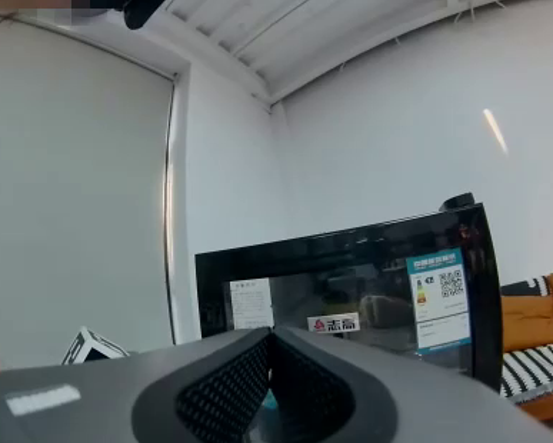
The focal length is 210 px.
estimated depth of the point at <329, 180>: 1.94 metres
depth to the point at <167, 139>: 1.54 metres
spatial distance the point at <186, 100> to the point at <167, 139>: 0.34 metres
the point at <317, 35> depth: 1.80 metres
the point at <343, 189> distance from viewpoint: 1.84 metres
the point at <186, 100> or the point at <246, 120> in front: the point at <186, 100>
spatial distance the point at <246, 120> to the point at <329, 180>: 1.00 metres
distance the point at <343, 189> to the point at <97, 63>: 2.26 metres
